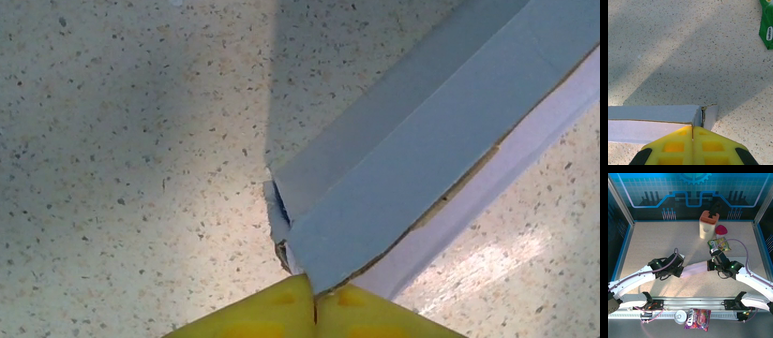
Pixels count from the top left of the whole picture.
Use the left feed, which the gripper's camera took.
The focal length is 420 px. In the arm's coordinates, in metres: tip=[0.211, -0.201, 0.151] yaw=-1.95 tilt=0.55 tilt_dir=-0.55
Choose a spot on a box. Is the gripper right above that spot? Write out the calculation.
Box: at (450, 128)
Where the gripper would land: (292, 226)
Gap right in the image ≈ 0.033 m
Gap up in the image ≈ 0.040 m
Image right, in the arm's axes = (cos(yaw), sin(yaw)) = (cos(-1.95), sin(-1.95)) = (-0.370, -0.929)
Image up, in the arm's axes = (-sin(yaw), cos(yaw)) = (0.929, -0.370)
Move = gap right * image right + gap up * image up = 0.033 * (-0.370, -0.929) + 0.040 * (0.929, -0.370) = (0.025, -0.045) m
Goal = tip + move = (0.211, -0.201) + (0.025, -0.045) = (0.236, -0.246) m
Length of the move = sqrt(0.025^2 + (-0.045)^2) = 0.051 m
Lined up (within 0.02 m)? 0.051 >= 0.02, so no
